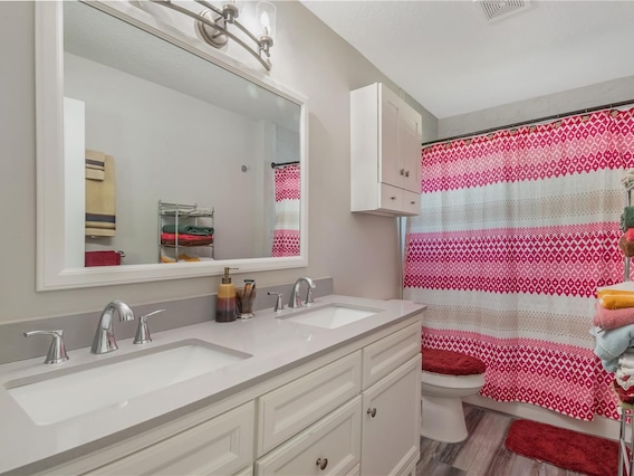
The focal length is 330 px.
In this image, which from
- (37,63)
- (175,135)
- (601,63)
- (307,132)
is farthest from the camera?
(601,63)

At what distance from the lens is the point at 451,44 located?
1.98m

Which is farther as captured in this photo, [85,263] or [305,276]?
[305,276]

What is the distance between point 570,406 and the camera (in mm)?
1937

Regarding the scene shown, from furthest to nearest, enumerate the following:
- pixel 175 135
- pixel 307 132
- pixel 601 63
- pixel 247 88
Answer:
pixel 601 63, pixel 307 132, pixel 247 88, pixel 175 135

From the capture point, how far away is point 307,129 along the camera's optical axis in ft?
5.54

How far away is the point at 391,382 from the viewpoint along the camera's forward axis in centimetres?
131

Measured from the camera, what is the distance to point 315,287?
1.59 metres

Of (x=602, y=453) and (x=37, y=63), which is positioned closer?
(x=37, y=63)

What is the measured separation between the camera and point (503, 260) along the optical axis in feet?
7.13

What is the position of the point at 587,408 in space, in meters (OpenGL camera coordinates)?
(1.58, -0.99, -1.88)

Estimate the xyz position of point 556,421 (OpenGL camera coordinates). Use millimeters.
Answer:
(1529, -1171, -2058)

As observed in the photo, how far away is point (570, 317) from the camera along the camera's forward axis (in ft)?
6.40

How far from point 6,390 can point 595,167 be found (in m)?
2.65

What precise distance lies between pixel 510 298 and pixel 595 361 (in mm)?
539

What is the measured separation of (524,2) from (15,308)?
234 cm

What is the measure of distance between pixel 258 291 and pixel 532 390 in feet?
6.27

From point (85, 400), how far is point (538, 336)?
92.3 inches

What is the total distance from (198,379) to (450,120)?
317 cm

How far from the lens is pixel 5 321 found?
0.83 m

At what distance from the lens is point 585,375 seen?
6.22 ft

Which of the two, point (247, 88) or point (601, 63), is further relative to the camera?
point (601, 63)

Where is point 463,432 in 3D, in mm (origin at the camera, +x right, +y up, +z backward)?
(889, -1177, -1971)
